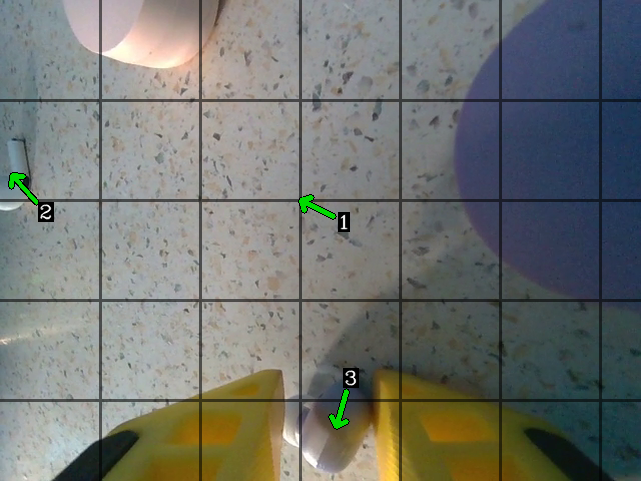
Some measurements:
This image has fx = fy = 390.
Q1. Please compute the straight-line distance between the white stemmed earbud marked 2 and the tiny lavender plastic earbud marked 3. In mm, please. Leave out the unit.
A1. 185

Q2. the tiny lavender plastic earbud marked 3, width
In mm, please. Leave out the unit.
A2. 20

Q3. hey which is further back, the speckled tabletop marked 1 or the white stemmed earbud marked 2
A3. white stemmed earbud

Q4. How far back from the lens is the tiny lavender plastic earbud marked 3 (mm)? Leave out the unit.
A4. 89

